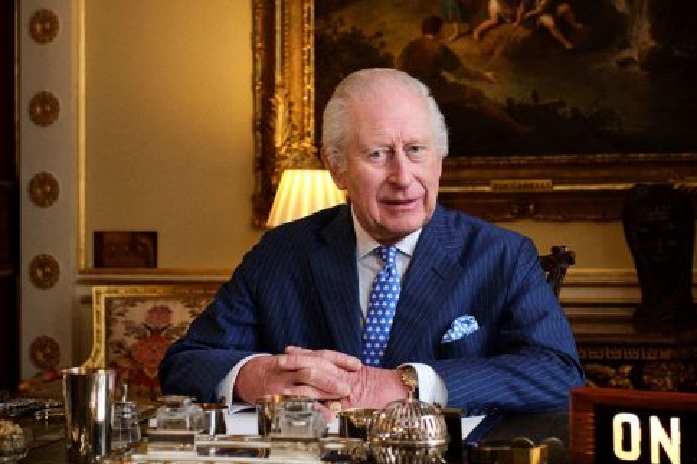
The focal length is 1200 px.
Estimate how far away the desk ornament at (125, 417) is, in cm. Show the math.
Endpoints: (123, 383), (123, 448)
Actual size: about 11.4 cm
Size in the image = 448 - 383 = 65 px
Depth = focal length * actual size / size in the image = 1200 * 11.4 / 65 = 210.5 cm
